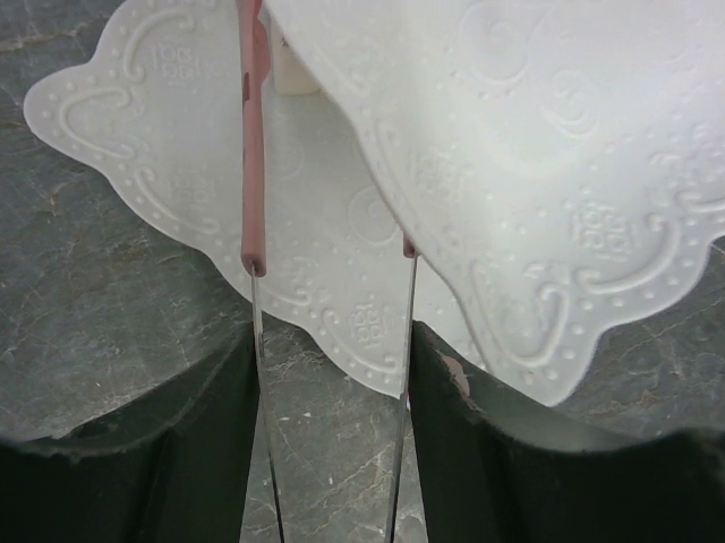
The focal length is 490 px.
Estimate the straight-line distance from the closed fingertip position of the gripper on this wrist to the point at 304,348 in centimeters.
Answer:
8.8

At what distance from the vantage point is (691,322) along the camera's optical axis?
0.308 meters

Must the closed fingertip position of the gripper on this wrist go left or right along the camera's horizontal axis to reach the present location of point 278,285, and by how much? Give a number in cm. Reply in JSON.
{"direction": "left", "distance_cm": 2.8}

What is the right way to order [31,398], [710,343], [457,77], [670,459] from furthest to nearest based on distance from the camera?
[710,343], [31,398], [457,77], [670,459]

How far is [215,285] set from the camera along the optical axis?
0.225m

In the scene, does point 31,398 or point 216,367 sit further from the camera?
point 31,398

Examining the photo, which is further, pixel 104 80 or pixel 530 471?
pixel 104 80

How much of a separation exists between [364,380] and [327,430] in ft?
0.118

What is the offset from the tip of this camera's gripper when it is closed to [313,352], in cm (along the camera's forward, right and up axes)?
(8.5, -1.5, -2.0)

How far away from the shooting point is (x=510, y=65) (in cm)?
13.3

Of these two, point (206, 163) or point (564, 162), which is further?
point (206, 163)

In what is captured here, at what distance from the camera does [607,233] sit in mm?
130

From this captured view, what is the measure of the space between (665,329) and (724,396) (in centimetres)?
5.7

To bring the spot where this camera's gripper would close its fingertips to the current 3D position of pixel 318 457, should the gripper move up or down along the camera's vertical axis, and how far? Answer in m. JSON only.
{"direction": "down", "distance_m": 0.068}

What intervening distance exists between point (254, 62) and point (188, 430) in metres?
0.209

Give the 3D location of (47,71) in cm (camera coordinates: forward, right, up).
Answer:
(21.6, -14.5, 9.2)

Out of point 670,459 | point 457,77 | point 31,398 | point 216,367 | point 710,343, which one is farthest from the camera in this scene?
point 710,343

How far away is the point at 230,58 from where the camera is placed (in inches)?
9.37

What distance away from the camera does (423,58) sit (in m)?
0.122

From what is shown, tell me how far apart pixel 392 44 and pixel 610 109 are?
6.8 centimetres

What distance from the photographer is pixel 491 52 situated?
13.1cm

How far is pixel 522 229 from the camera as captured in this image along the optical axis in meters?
0.125

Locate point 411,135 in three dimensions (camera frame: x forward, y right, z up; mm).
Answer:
(113, 11, 31)

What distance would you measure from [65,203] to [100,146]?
1.24 inches

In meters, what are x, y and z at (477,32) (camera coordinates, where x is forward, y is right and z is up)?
(0.130, 0.030, 0.063)

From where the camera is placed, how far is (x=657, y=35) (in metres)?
0.150
